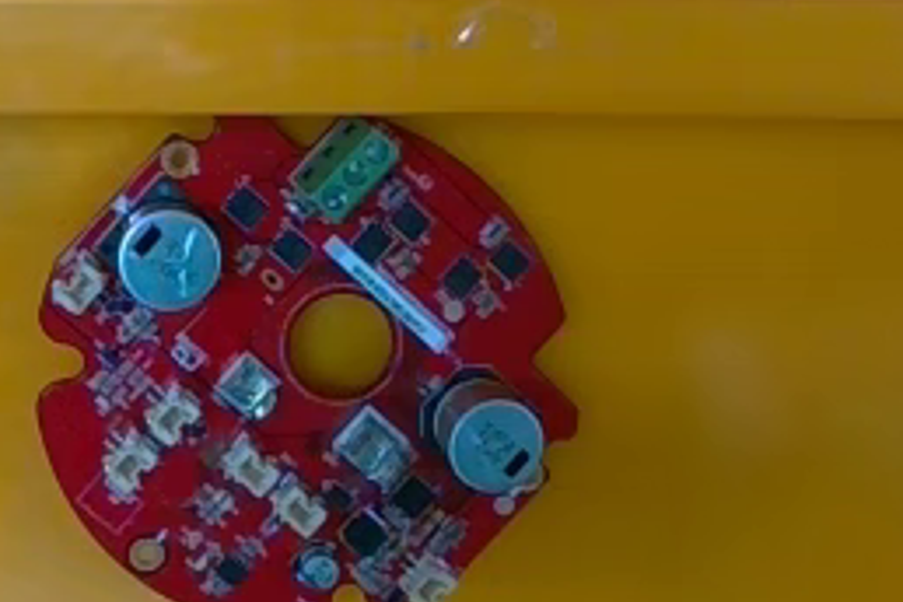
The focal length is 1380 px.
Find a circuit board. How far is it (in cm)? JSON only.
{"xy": [190, 435], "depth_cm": 23.8}
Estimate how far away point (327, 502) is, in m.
0.24
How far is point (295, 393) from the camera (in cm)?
24.0
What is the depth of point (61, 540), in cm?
25.8
